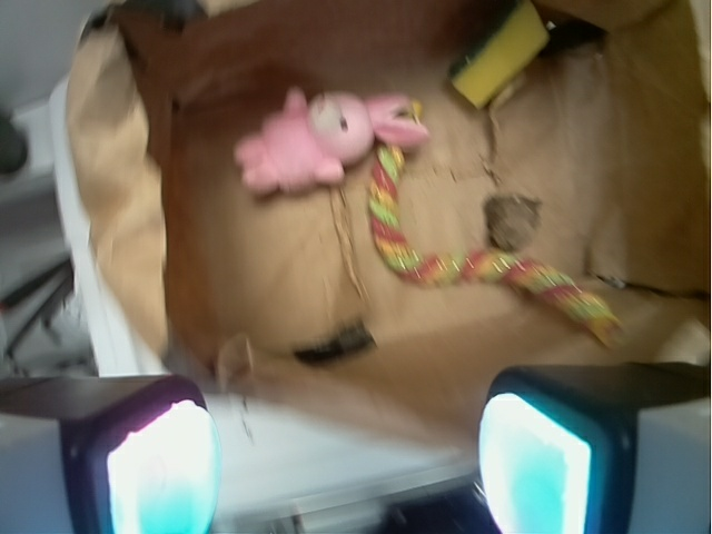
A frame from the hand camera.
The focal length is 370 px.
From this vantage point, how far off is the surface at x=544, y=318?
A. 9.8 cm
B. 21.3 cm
B.
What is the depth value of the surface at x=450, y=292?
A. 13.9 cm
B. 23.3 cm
B.
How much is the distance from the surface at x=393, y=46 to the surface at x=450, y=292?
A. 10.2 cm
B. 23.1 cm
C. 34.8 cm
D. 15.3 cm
D.
